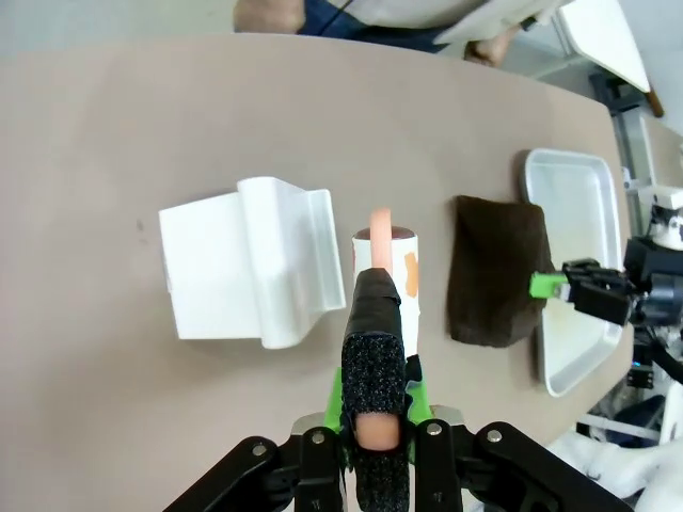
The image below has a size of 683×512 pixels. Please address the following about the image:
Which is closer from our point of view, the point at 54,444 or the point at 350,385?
the point at 350,385

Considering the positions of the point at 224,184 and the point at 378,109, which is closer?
the point at 224,184

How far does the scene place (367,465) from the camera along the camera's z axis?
105mm

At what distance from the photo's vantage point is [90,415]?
25.4cm

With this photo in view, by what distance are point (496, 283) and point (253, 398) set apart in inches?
10.81

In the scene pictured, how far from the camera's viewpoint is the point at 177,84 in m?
0.289

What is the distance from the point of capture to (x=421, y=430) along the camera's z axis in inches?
3.89

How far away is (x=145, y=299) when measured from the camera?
0.280m

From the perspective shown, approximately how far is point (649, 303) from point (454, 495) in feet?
1.182

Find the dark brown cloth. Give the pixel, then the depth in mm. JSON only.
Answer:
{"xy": [493, 272], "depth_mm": 399}

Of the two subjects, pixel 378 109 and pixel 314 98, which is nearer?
pixel 314 98

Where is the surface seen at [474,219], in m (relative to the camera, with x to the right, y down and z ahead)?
(0.147, -0.047, 0.409)

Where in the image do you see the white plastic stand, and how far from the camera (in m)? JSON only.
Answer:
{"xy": [251, 280], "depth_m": 0.245}

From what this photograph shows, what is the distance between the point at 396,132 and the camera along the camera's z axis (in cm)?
39.5

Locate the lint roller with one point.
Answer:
(410, 304)

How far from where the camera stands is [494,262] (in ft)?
1.309

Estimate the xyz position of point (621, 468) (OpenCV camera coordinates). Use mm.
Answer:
(568, 420, 553)

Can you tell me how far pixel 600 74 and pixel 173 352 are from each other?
3.883m

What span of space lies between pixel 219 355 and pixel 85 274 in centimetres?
13.0

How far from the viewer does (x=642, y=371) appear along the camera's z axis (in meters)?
1.503
